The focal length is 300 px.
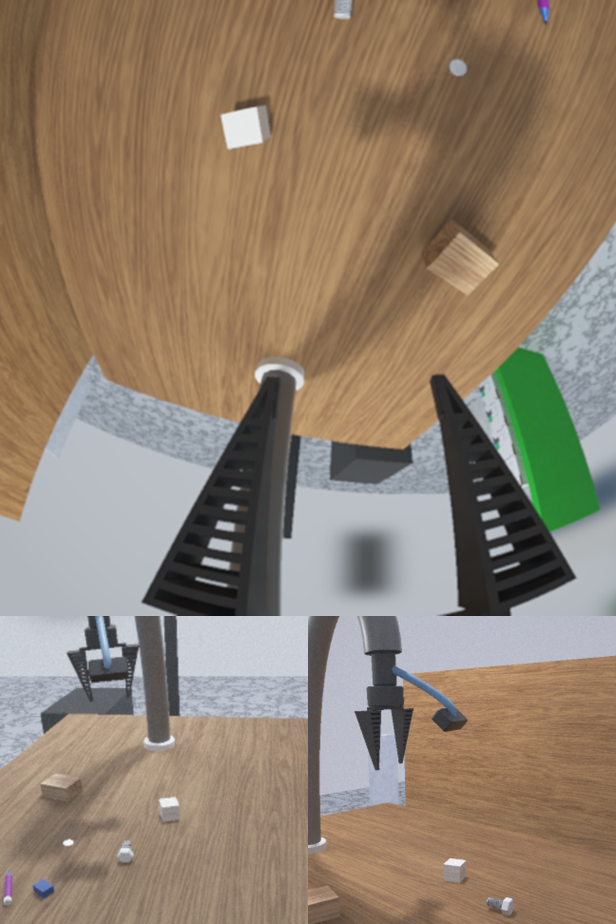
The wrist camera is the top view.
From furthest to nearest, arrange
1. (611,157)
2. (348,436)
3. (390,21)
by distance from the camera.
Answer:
(348,436), (611,157), (390,21)

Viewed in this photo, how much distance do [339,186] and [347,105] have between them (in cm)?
9.2

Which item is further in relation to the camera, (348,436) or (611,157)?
(348,436)

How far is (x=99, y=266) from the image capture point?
1.381 feet

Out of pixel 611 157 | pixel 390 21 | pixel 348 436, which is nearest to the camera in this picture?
pixel 390 21

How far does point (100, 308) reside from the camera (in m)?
0.492

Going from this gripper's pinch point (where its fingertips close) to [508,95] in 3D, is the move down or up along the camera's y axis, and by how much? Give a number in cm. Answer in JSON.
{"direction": "up", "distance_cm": 26.0}

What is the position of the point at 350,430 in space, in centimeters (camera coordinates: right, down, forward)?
(10.4, 30.9, 69.6)

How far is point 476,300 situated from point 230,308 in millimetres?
376

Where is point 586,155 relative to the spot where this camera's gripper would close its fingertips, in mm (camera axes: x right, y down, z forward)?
(317, -227, 84)

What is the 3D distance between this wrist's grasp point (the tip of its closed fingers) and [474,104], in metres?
0.299

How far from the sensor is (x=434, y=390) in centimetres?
12.1

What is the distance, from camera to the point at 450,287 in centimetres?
38.1

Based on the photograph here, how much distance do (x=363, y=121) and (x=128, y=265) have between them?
0.395m

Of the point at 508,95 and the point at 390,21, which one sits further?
the point at 508,95

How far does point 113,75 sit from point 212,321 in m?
0.398

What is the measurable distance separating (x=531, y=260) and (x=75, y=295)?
0.805 metres

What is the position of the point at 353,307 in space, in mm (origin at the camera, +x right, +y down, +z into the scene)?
(66, -1, 424)

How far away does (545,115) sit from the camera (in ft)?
0.663

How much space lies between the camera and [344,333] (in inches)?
18.17

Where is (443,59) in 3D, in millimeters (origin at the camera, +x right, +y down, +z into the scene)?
(126, -246, 197)

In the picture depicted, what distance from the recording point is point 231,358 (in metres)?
0.538

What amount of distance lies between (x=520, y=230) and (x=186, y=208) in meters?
0.432

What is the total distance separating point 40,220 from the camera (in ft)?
1.366

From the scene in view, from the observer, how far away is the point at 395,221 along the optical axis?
0.328m

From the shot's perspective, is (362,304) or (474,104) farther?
(362,304)
